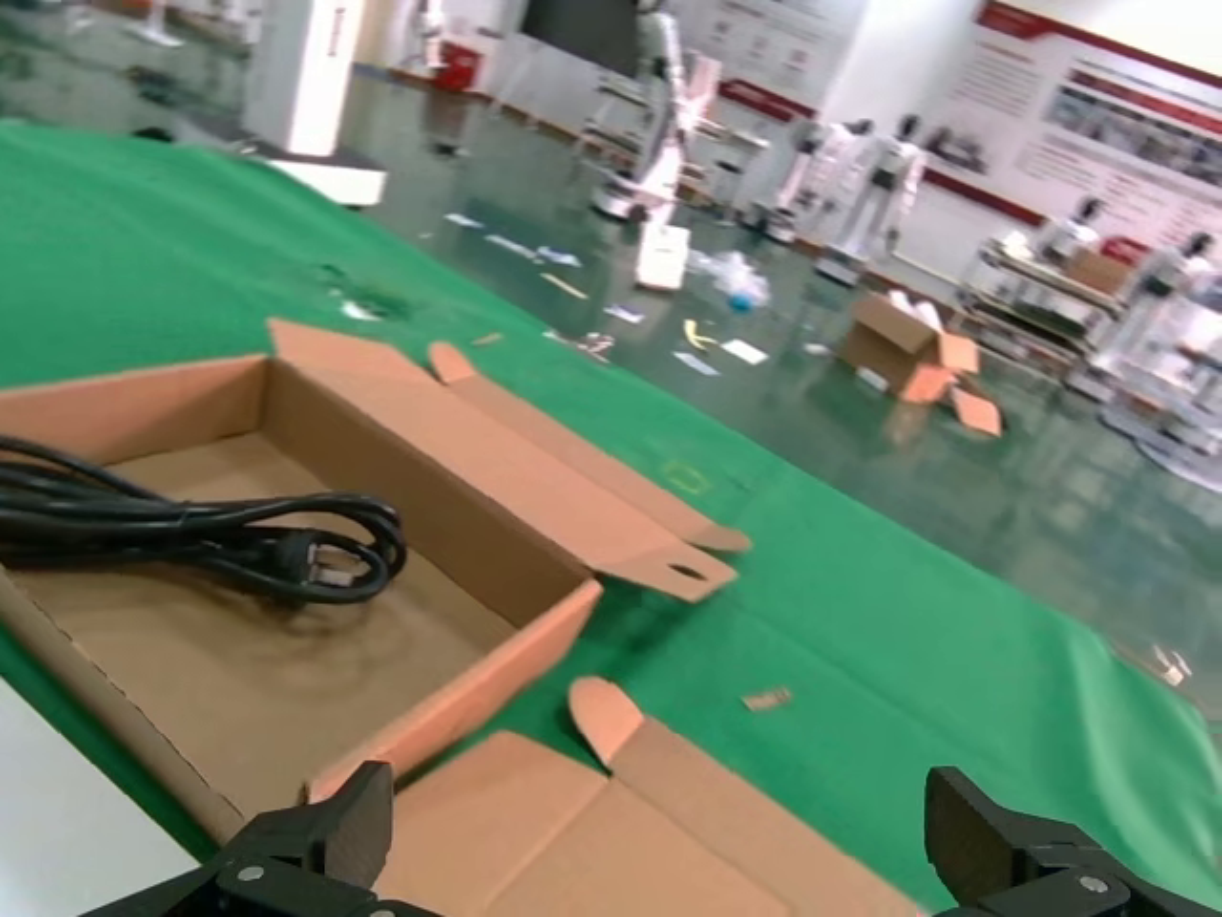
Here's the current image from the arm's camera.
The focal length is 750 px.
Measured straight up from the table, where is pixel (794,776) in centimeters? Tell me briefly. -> Measured up from the table, pixel (794,776) is at 0.0 centimetres.
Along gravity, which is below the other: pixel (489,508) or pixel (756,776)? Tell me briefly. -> The one that's lower is pixel (756,776).
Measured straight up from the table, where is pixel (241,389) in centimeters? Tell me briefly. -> Relative to the table, the height of pixel (241,389) is 2.9 centimetres.
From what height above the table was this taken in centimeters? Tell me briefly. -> The lens's height over the table is 25.5 centimetres.
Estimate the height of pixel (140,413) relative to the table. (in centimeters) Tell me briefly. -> Measured up from the table, pixel (140,413) is at 2.5 centimetres.
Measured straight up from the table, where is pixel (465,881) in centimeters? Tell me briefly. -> Pixel (465,881) is 2.2 centimetres above the table.
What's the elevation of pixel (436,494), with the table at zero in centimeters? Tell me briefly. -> Relative to the table, the height of pixel (436,494) is 3.3 centimetres.
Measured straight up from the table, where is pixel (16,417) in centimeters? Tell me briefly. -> Measured up from the table, pixel (16,417) is at 3.5 centimetres.
